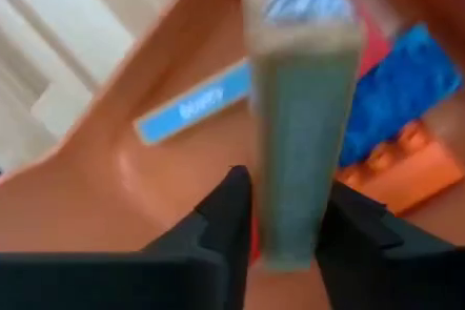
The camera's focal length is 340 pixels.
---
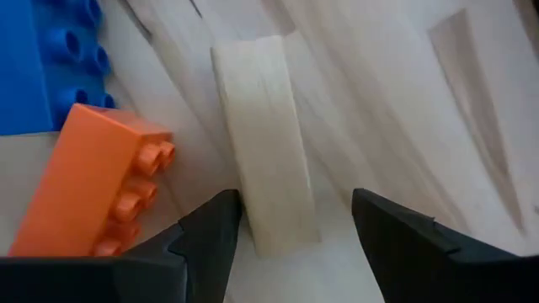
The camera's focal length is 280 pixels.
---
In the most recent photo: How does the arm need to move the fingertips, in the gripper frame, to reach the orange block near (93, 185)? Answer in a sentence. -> The move that takes the tool tip to the orange block near (93, 185), in its own frame, is 0.060 metres left, 0.021 metres up and 0.029 metres back.
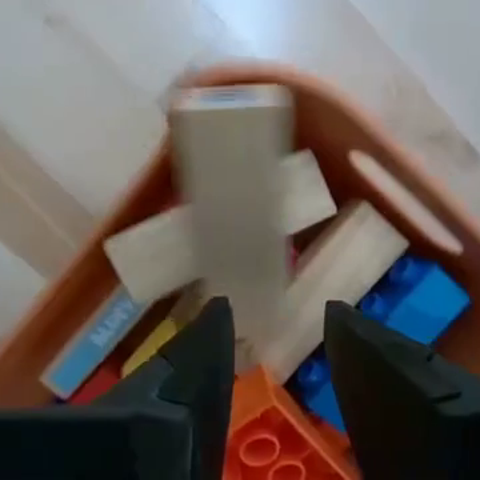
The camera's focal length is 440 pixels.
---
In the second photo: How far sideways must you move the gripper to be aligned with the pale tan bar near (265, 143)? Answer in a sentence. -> The off-center distance of the pale tan bar near (265, 143) from the gripper centerline is 0.013 metres left.
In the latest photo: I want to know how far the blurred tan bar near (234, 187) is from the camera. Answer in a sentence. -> The camera is separated from the blurred tan bar near (234, 187) by 0.120 metres.
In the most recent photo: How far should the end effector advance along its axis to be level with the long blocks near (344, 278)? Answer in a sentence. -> The along-axis distance from the fingertips to the long blocks near (344, 278) works out to 0.038 metres.
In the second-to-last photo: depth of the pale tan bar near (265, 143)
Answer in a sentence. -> As far as I can tell, the pale tan bar near (265, 143) is 0.095 metres from the camera.
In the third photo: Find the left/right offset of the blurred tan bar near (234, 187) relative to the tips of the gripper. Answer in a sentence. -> Taken left-right from the claw, the blurred tan bar near (234, 187) is located 0.013 metres left.
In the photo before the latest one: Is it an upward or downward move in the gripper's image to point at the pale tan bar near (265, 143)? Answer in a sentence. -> To face the pale tan bar near (265, 143) head-on, the arm should shift in its camera frame up.
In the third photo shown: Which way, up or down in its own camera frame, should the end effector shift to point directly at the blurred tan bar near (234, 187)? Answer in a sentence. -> In the camera picture, the vertical way to aim at the blurred tan bar near (234, 187) is up.
